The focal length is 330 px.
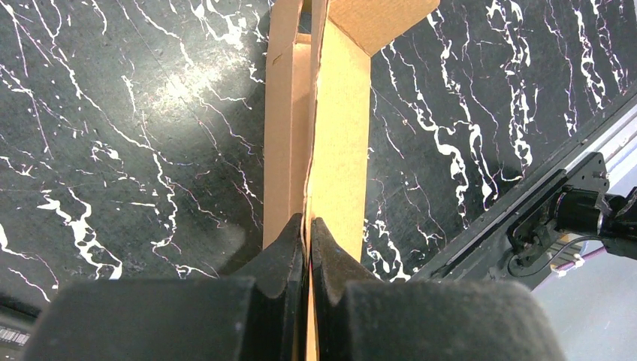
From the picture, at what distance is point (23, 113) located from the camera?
0.23 m

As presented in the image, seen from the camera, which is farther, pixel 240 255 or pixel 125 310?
pixel 240 255

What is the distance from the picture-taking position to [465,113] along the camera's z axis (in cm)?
37.3

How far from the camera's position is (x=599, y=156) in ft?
1.54

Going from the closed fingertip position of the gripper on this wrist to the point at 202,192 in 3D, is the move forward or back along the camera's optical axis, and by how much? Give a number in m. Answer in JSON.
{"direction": "forward", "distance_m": 0.129}

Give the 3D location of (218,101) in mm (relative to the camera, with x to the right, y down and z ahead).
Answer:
(-79, -69, 273)

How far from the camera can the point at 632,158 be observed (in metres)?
0.51

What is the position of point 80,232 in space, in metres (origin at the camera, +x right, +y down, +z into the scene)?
(-0.181, 0.038, 0.249)

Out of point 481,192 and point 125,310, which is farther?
point 481,192

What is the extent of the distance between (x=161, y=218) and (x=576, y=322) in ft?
2.12

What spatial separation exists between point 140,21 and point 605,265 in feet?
2.39

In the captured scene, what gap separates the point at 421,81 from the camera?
0.34 metres

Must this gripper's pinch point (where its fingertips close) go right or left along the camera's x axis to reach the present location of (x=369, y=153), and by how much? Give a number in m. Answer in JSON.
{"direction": "right", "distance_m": 0.062}

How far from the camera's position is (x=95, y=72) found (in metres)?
0.24

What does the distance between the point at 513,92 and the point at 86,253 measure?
1.575 feet

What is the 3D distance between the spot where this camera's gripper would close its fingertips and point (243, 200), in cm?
15.6

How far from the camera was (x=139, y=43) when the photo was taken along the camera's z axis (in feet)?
0.80

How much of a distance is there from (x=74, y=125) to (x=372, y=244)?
0.29 m

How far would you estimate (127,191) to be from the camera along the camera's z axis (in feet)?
0.84

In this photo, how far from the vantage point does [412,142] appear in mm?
352

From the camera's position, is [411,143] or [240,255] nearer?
[240,255]

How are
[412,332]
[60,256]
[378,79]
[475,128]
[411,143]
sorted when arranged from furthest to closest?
[475,128] > [411,143] > [378,79] > [60,256] > [412,332]

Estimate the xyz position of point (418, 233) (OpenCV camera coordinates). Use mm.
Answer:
(123, 58, 375)

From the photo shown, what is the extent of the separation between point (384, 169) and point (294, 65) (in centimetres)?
18.3

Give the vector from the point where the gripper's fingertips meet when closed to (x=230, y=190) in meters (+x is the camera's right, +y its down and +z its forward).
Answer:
(-0.070, -0.011, 0.138)

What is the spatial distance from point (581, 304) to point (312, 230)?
623 mm

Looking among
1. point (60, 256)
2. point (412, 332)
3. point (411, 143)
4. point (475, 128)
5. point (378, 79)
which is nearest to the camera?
point (412, 332)
